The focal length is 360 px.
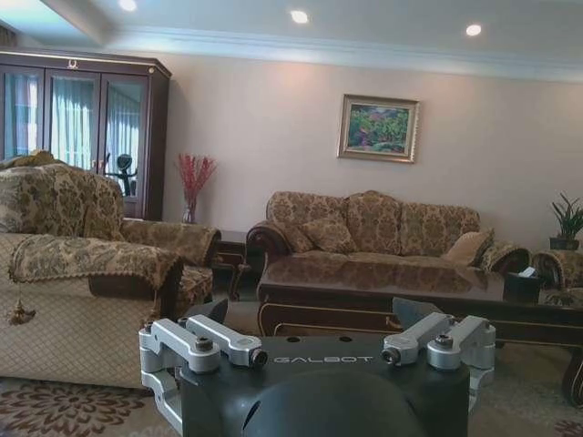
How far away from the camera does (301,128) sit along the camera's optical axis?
12.442 ft

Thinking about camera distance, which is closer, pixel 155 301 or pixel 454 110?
pixel 155 301

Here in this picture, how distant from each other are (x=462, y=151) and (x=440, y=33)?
1190mm

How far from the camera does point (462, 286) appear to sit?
6.621 feet

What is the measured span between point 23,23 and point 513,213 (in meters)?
5.217

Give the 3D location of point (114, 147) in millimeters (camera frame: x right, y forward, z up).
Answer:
(-1736, 3447, 731)

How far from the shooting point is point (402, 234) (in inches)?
139.14

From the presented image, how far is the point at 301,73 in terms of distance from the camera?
3751 millimetres

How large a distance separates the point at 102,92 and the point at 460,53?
3.587 meters

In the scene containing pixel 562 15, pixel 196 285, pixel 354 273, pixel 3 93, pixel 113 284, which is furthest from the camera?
pixel 3 93

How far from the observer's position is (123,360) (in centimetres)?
154.3

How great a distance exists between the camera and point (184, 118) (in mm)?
3796

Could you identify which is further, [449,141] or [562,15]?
[449,141]

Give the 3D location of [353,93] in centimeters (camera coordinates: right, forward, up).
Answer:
(62.9, 375.8, 136.7)

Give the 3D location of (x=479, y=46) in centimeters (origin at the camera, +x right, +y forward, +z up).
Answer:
(185.6, 355.9, 176.9)

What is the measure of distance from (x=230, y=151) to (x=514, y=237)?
10.349ft

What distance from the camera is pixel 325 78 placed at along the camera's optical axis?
3753 mm

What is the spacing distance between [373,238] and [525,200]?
1.770 metres

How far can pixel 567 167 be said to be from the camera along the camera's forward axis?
378.5cm

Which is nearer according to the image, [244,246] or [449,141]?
[244,246]

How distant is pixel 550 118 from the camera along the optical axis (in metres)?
3.752

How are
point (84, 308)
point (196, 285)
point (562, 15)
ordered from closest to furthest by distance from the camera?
point (84, 308) → point (196, 285) → point (562, 15)

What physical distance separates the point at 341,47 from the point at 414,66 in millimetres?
797
